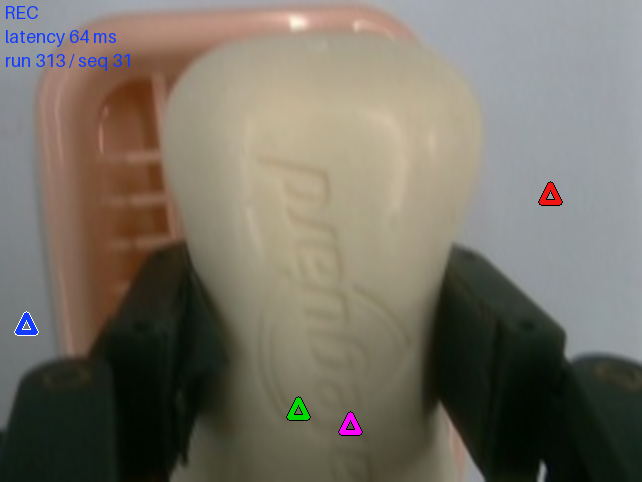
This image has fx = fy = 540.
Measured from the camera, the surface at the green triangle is eighty millimetres away.
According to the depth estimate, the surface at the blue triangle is one hundred thirty millimetres from the camera.
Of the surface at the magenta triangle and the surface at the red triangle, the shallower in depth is the surface at the magenta triangle.
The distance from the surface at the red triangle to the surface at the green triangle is one hundred nineteen millimetres.
